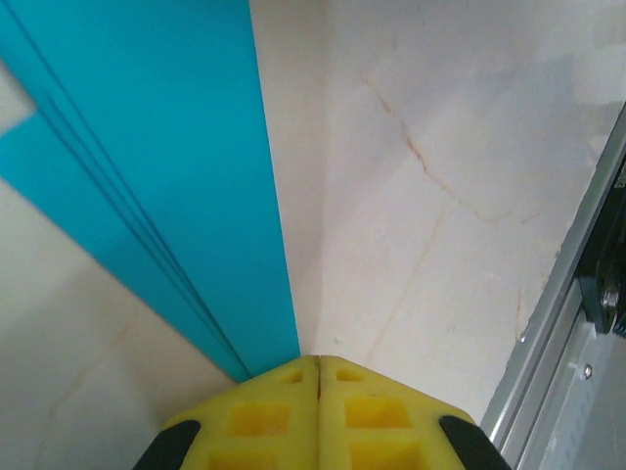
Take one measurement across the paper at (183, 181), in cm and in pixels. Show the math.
Real size: about 4.3 cm
Endpoints: (34, 203), (272, 168)
Size in the image = sqrt((272 - 34)^2 + (203 - 168)^2) = 241 px
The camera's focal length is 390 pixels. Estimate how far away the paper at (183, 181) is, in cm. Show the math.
Depth = focal length * real size / size in the image = 390 * 4.3 / 241 = 7.0 cm
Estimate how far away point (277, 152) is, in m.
0.08
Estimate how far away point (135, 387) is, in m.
0.07
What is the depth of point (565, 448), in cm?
24.9
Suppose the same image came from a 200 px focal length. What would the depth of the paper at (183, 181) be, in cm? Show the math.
Depth = focal length * real size / size in the image = 200 * 4.3 / 241 = 3.6 cm
